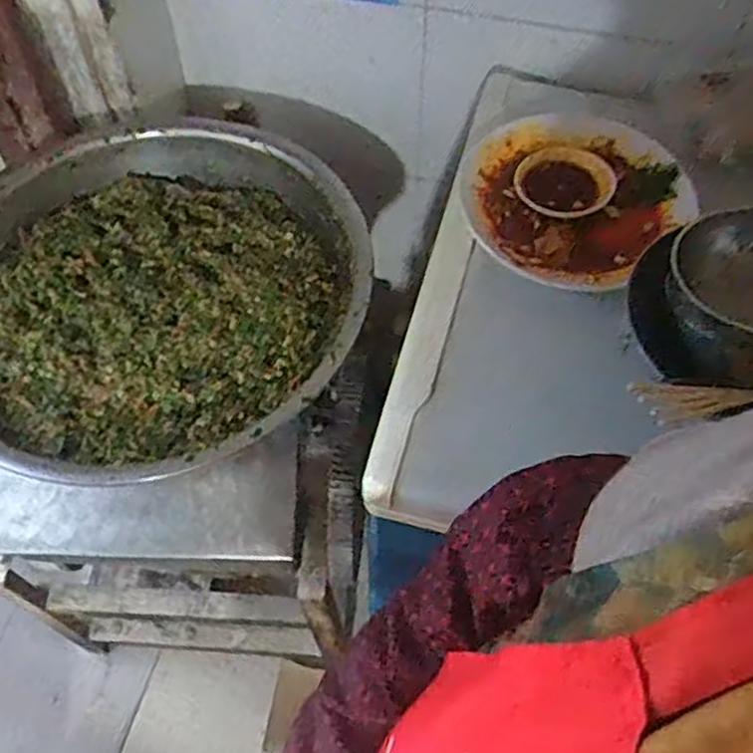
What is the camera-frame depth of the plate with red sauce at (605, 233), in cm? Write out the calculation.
Edge pixels: (461, 202), (699, 202)
Physical size across the view: about 21.4 cm
Size in pixels = 699 - 461 = 238 px
Focal length: about 770 px
Distance from the camera = focal length * physical size / size in pixels = 770 * 21.4 / 238 = 69.2 cm
